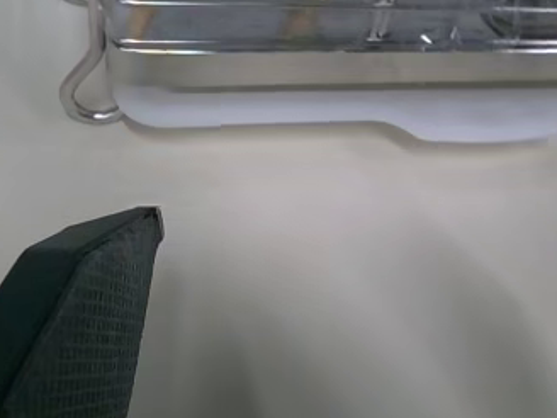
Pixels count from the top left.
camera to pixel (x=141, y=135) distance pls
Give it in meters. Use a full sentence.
Pixel (x=141, y=135) is at a depth of 0.177 m.
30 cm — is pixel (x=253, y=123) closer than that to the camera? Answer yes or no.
Yes
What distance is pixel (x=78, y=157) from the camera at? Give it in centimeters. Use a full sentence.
From the viewpoint of this photo, pixel (x=78, y=157) is 16.8 cm away.
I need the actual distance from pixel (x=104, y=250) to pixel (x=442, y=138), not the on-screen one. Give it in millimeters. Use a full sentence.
The straight-line distance between pixel (x=104, y=250) and pixel (x=442, y=138) is 129 mm.
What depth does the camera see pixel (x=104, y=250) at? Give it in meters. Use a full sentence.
Pixel (x=104, y=250) sits 0.082 m from the camera.
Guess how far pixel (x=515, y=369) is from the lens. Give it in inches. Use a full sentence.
Pixel (x=515, y=369) sits 5.6 in from the camera.
